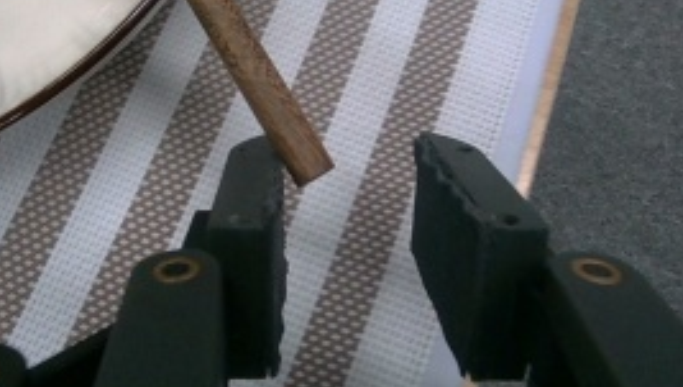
Of the wooden chopstick near column 208, row 1 and the cream saucer near column 1, row 32, the one farther from the camera is the cream saucer.
Of the surface at column 185, row 362 and the surface at column 512, row 114, the camera is closer to the surface at column 185, row 362.
The actual distance between the wooden chopstick near column 208, row 1 and the cream saucer near column 1, row 32 is close to 61 mm.
The surface at column 185, row 362 lies at a distance from the surface at column 83, row 242 of about 73 mm.
Of the surface at column 93, row 34 and the surface at column 408, row 90, the more distant from the viewpoint is the surface at column 408, row 90.
The surface at column 83, row 242 is at a depth of 117 mm.
Measured point to point, the surface at column 93, row 34 and the surface at column 47, row 167 are 32 mm apart.
